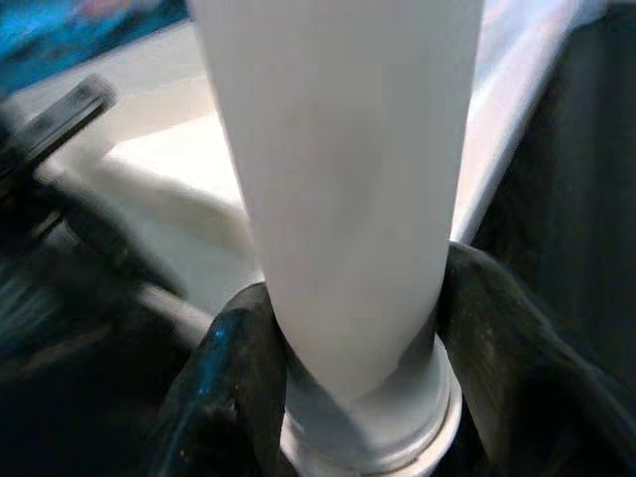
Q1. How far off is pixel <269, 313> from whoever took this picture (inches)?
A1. Around 3.0 inches

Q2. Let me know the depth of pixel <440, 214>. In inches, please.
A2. Around 2.5 inches

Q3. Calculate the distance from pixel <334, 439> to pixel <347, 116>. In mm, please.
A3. Around 69 millimeters

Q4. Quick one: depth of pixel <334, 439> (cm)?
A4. Around 8.7 centimeters

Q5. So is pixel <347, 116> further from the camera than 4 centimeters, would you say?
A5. Yep

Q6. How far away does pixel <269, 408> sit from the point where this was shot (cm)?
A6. Around 6.9 centimeters

